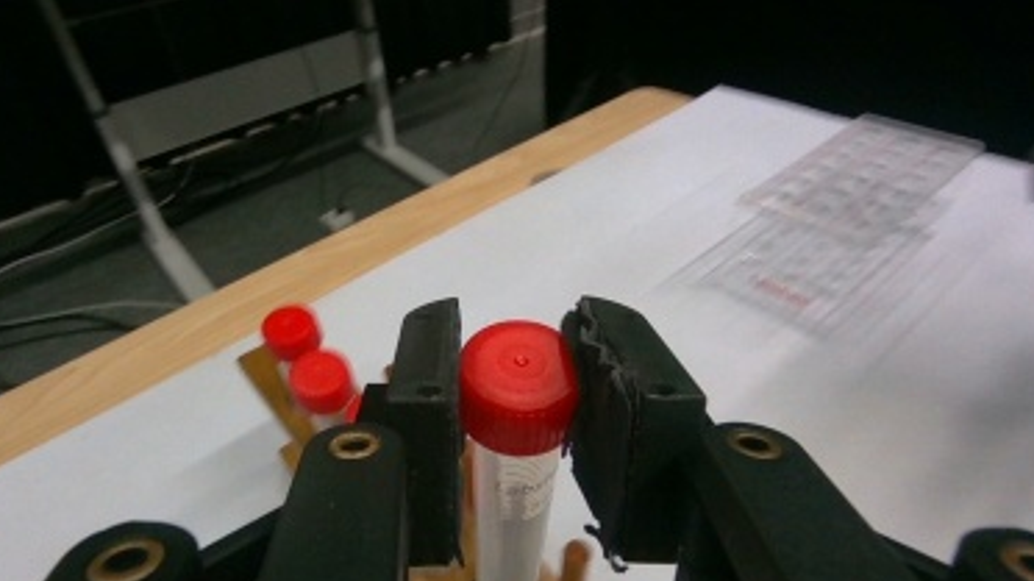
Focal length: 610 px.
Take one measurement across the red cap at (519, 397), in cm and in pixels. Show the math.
Physical span ≈ 2.2 cm
Edge pixels: (519, 321), (519, 454)
Apparent span = 454 − 321 = 133 px
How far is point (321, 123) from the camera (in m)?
2.200
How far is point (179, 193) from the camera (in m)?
1.863
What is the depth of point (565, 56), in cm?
153.2
